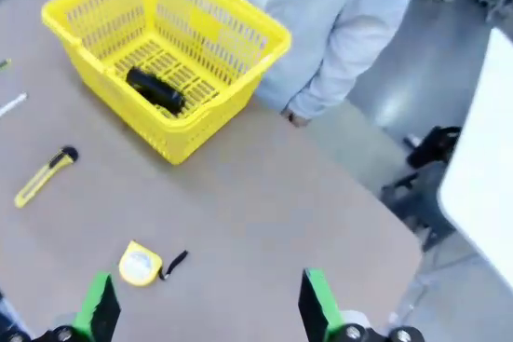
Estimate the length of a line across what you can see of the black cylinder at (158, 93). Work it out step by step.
Physical size ≈ 12.3 cm
Endpoints: (127, 72), (182, 109)
Size in pixels = √((182 − 127)² + (109 − 72)²) = 66 px
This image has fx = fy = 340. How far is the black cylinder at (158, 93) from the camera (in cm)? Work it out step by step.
Distance = focal length × physical size ÷ size in pixels = 340 × 12.3 ÷ 66 = 63.4 cm
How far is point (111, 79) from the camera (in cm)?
41.8
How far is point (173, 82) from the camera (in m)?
0.652
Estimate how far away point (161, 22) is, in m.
0.659
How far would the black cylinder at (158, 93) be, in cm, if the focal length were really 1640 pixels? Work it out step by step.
Distance = focal length × physical size ÷ size in pixels = 1640 × 12.3 ÷ 66 = 305.6 cm
